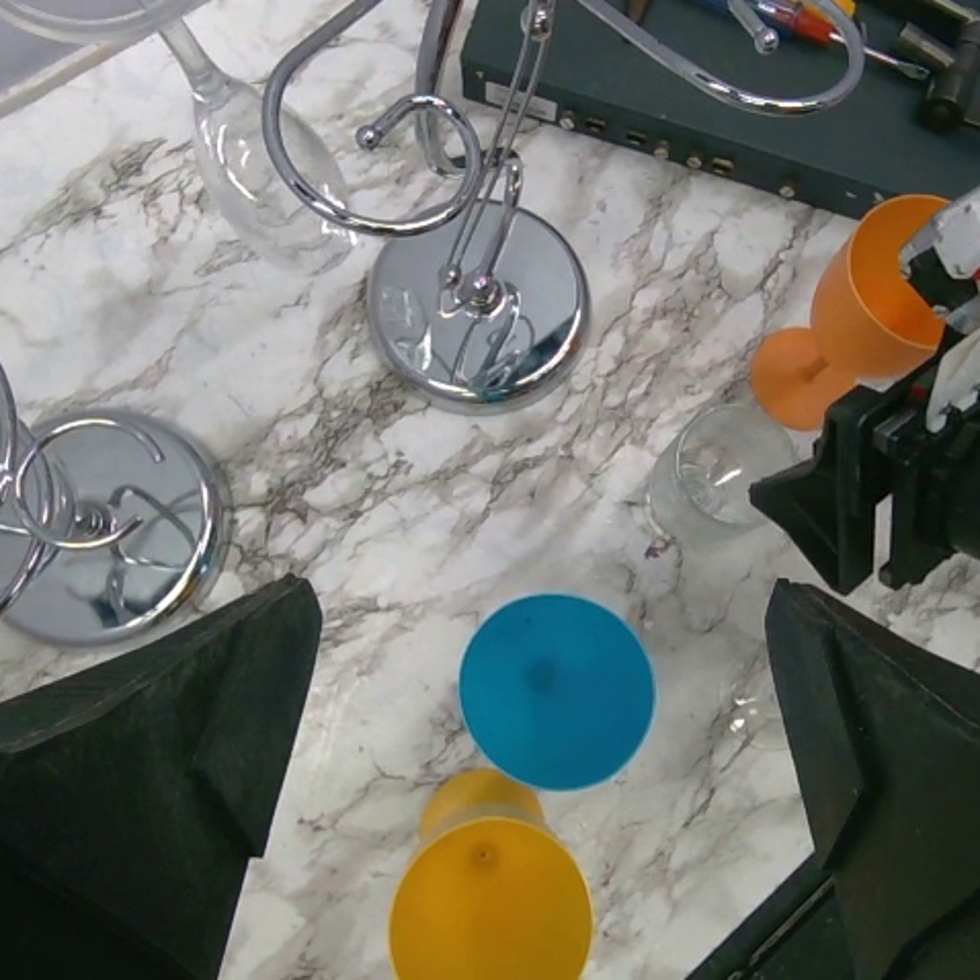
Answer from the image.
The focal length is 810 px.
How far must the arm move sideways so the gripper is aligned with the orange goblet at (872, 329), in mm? 153 millimetres right.
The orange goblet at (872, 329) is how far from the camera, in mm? 397 millimetres.
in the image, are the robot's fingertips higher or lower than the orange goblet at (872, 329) Lower.
